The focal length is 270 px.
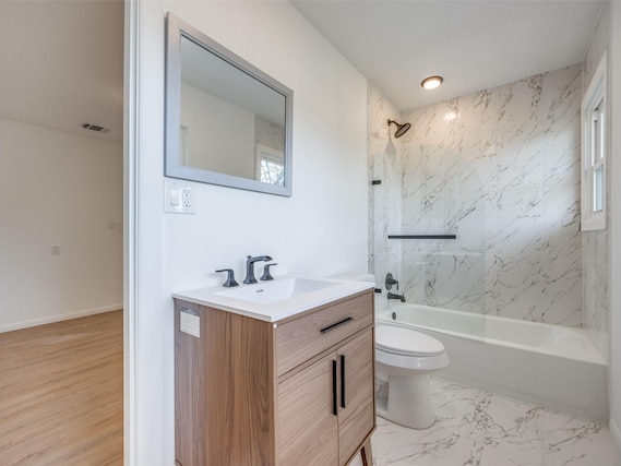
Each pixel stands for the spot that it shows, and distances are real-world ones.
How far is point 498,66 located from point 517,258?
1694mm

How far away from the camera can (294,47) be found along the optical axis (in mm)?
1717

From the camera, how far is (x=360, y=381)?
1172mm

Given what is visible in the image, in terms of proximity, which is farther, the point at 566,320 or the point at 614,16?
the point at 566,320

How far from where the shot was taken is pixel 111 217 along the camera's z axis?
4.06m

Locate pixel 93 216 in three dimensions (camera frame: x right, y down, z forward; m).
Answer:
(-2.99, -0.22, 3.89)

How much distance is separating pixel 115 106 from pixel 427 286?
3.69 metres

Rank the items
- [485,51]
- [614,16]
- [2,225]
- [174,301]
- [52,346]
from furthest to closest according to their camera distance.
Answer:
1. [2,225]
2. [52,346]
3. [485,51]
4. [614,16]
5. [174,301]

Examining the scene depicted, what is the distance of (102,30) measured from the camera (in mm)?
1861

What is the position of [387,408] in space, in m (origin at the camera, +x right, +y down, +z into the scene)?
(0.50, 1.11, 1.70)

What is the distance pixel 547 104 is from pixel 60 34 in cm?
380

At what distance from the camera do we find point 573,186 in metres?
2.20

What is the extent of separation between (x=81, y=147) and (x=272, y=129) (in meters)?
3.63

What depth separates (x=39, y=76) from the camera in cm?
239

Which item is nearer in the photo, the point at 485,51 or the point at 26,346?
the point at 485,51

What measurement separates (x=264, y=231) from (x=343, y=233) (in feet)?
2.77

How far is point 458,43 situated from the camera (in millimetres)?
1985

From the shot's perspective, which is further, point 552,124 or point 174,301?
point 552,124

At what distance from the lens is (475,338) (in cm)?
200

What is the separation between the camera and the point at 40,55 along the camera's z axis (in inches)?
82.7

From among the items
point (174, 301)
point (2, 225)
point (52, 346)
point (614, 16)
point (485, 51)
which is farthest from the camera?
point (2, 225)

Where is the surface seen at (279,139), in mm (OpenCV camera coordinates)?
(-171, -542, 1575)

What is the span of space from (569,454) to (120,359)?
3176 millimetres
